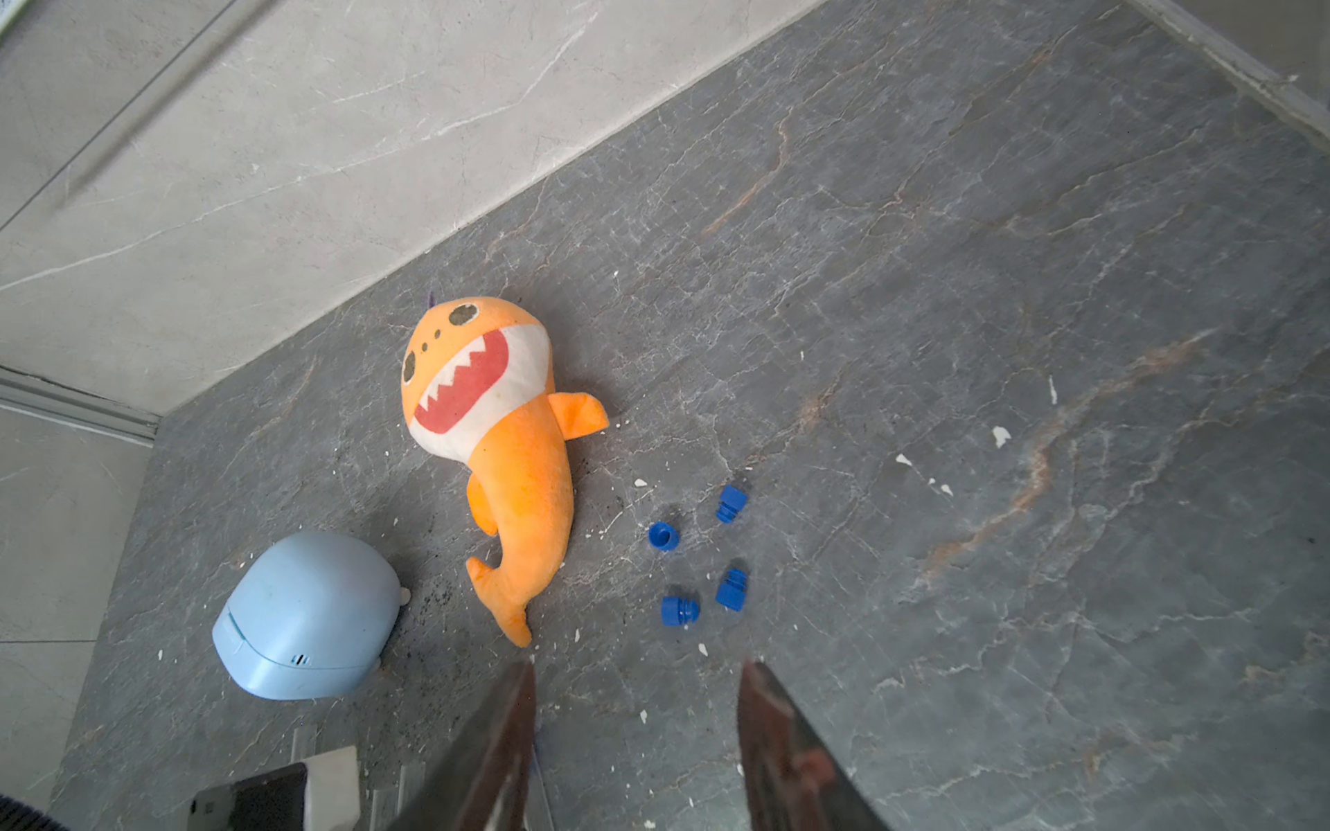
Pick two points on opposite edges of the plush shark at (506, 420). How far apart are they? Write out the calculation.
Real span ≈ 18.5 cm
Opposite edges: (456, 300), (564, 558)
Apparent span = √((564 − 456)² + (558 − 300)²) = 280 px
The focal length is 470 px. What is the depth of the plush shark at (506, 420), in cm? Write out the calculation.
Distance = focal length × real span / apparent span = 470 × 18.5 / 280 = 31.1 cm
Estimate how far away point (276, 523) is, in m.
0.481
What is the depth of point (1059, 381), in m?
0.246
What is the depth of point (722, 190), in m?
0.386
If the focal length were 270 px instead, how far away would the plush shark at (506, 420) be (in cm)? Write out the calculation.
Distance = focal length × real span / apparent span = 270 × 18.5 / 280 = 17.8 cm
